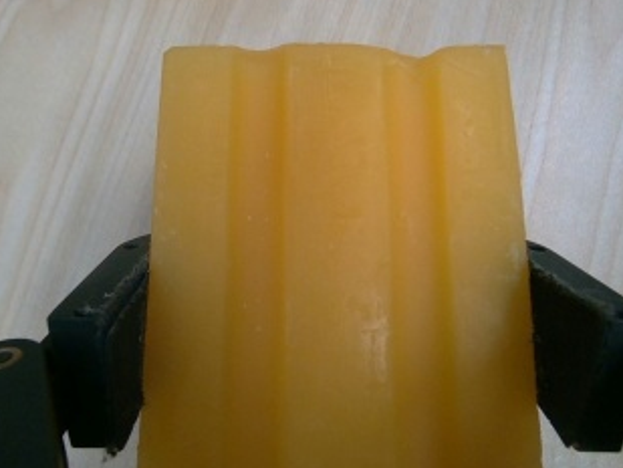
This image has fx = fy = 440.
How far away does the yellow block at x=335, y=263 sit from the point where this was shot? Roughly 77 mm.
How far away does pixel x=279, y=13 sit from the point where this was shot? Roughly 145 mm.
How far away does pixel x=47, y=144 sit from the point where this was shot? Roughly 137 mm.
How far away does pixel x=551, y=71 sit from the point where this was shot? Roughly 139 mm.
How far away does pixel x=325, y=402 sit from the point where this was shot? Roughly 73 mm.
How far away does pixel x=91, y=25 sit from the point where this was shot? Roughly 145 mm.
